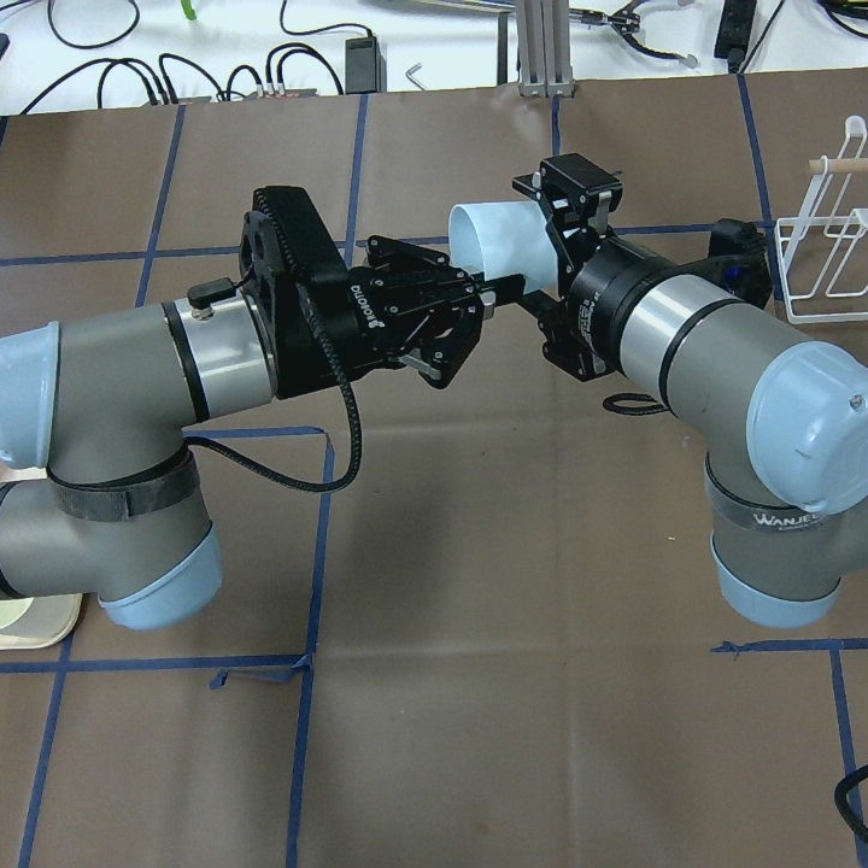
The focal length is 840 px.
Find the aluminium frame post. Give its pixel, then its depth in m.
(545, 72), 1.037 m
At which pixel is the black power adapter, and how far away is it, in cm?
(365, 75), 118.9 cm
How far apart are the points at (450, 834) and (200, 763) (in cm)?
23.9
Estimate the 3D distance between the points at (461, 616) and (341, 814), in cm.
19.8
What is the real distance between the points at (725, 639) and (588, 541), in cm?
15.7
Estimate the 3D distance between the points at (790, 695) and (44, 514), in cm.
61.3
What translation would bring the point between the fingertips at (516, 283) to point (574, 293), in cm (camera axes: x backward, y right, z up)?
7.5, 3.9, -1.9
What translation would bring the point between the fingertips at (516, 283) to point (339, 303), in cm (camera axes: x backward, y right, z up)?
8.7, -10.6, -2.7
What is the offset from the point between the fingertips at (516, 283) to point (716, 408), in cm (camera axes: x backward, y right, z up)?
16.9, 10.8, -9.4
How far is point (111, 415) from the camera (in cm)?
46.8
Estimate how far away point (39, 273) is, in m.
1.001
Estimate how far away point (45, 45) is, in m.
1.287
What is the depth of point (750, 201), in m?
0.988
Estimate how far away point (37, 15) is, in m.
1.306
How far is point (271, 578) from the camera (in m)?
0.834
